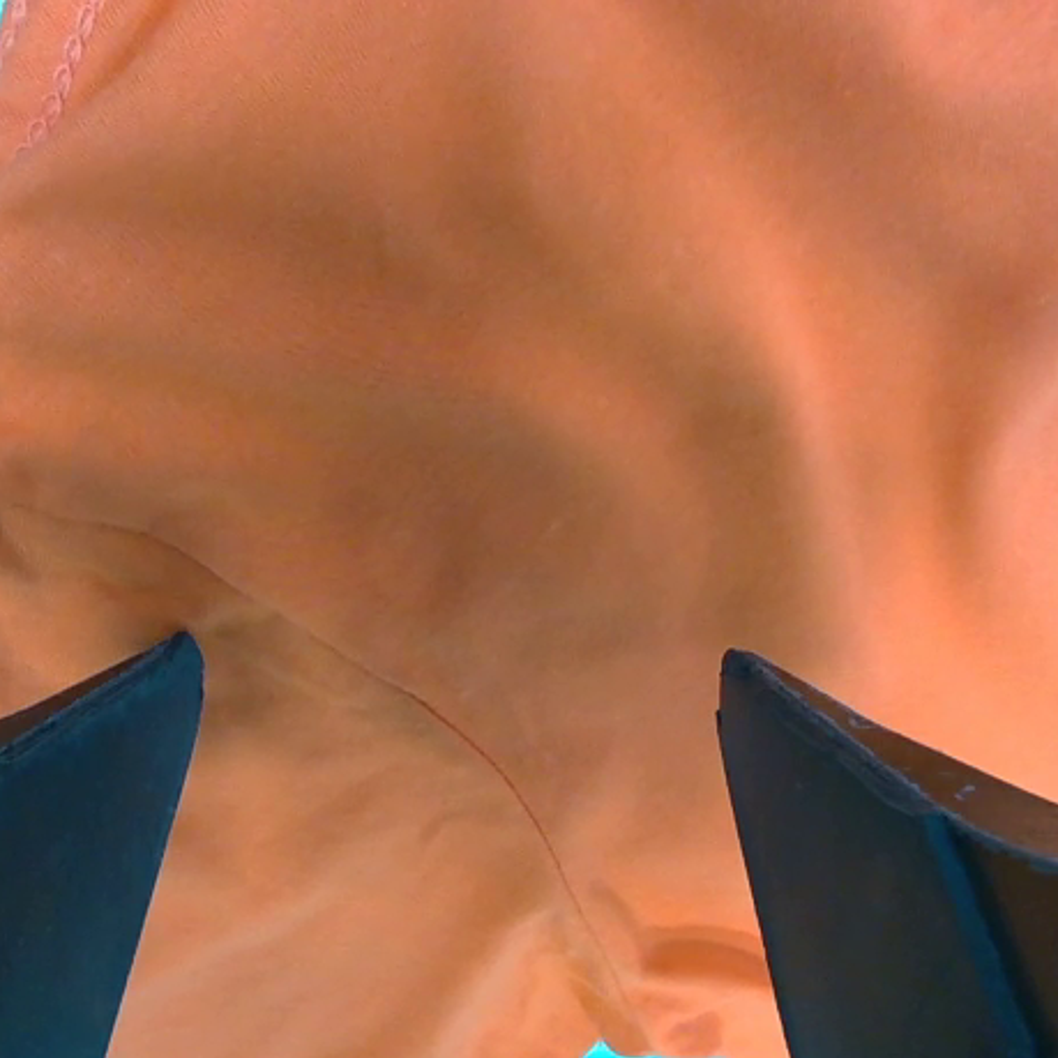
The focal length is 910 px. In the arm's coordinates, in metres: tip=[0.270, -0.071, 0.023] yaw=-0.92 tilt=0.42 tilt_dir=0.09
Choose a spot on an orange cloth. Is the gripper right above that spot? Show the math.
Orange cloth: pixel (487, 363)
Where the gripper would land: (440, 615)
Error right in the picture ~ 0.008 m
Error up in the picture ~ 0.047 m
Picture right, in the arm's axes = (cos(yaw), sin(yaw)) = (cos(-0.92), sin(-0.92)) = (0.606, -0.796)
Picture up, in the arm's axes = (-sin(yaw), cos(yaw)) = (0.796, 0.606)
Move = error right * picture right + error up * picture up = 0.008 * (0.606, -0.796) + 0.047 * (0.796, 0.606) = (0.042, 0.022) m
Target = tip + move = (0.270, -0.071) + (0.042, 0.022) = (0.312, -0.049) m
Distance to move = sqrt(0.042**2 + 0.022**2) = 0.047 m
Lined up (within 0.02 m)? 0.047 >= 0.02, so no
